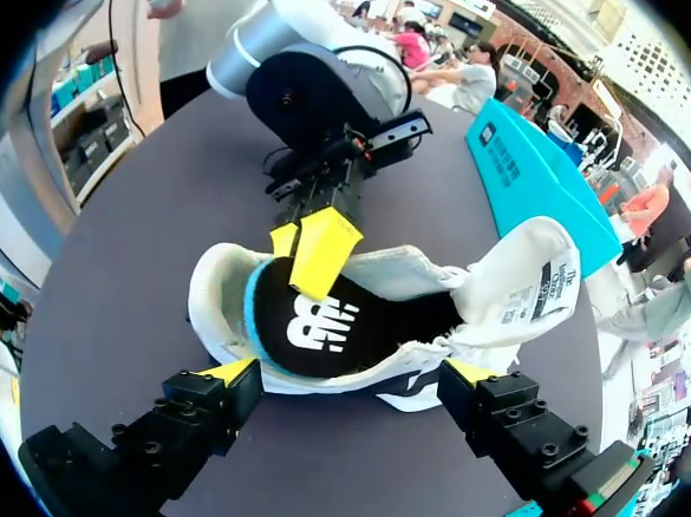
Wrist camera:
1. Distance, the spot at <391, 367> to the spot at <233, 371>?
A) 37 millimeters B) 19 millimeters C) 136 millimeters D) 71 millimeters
D)
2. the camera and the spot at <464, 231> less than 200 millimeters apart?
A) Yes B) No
B)
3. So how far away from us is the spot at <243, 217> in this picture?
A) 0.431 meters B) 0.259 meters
B)
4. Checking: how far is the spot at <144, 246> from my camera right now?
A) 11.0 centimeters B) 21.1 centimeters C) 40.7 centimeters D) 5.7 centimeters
B)
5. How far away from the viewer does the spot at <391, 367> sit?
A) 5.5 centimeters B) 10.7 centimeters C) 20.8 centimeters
B)
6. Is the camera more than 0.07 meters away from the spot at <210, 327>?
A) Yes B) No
A)
